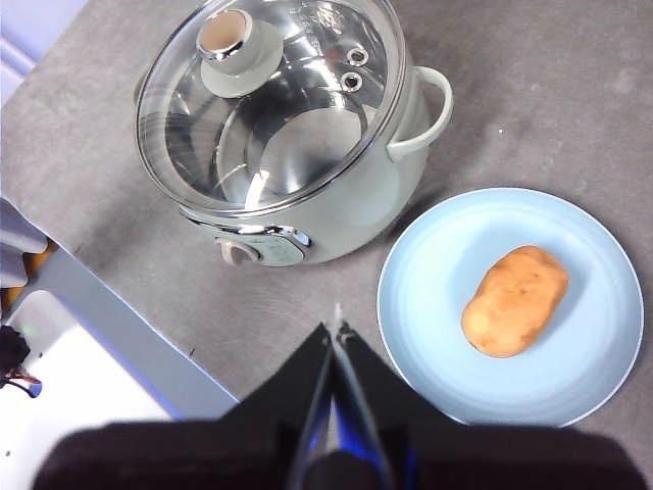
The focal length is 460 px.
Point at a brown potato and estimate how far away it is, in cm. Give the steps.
Location: (517, 296)
Endpoints: (484, 351), (545, 251)
Apparent size = √((545 - 484)² + (351 - 251)²) = 117 px
Physical size ≈ 9.0 cm
Distance from the camera = focal length × physical size / apparent size = 460 × 9.0 / 117 = 35.4 cm
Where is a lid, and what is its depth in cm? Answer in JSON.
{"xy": [266, 96], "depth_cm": 48.6}
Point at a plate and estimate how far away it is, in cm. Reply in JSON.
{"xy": [554, 383], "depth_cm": 35.9}
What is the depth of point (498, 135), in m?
0.450
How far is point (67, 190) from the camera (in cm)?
61.2
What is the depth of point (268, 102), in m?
0.492
